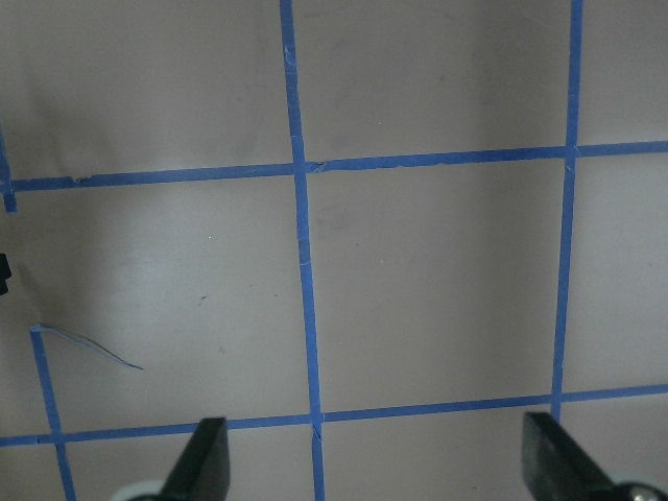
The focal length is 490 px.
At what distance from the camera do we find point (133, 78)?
15.47 inches

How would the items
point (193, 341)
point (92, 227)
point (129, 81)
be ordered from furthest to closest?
point (193, 341) → point (92, 227) → point (129, 81)

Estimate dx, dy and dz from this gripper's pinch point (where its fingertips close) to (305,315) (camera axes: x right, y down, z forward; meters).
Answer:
(-0.040, 0.003, 0.288)

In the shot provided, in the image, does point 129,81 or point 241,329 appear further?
point 241,329

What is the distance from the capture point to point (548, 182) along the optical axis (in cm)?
43.2

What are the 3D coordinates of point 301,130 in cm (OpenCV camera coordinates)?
(-3.0, -10.1, 41.0)

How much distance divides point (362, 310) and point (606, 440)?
0.965 feet

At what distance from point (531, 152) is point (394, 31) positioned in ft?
0.517

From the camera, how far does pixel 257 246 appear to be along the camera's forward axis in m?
0.431

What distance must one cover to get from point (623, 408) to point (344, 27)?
1.490ft

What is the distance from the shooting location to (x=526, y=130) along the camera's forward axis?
0.420m

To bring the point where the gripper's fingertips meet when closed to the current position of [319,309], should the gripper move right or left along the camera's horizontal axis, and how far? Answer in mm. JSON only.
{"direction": "left", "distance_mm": 27}

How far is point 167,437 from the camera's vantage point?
46.9cm

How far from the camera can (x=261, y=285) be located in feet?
1.441

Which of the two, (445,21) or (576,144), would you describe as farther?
(576,144)

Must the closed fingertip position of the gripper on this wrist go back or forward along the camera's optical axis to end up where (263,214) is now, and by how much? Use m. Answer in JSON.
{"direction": "forward", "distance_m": 0.264}

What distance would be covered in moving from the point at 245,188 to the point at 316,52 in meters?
0.126

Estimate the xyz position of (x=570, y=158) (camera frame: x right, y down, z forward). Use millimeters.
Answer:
(207, -82, 428)

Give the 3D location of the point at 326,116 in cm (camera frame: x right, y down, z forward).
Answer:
(-0.8, -11.3, 40.8)

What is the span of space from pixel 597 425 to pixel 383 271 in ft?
0.912

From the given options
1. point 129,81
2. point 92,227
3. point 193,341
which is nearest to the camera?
point 129,81

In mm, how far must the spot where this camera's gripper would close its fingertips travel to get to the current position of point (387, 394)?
324

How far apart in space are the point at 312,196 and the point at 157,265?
0.151 metres

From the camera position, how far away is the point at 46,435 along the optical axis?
461 mm

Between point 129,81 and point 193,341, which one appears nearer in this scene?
point 129,81

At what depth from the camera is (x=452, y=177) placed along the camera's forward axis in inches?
16.78

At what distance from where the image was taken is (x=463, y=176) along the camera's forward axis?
426 mm
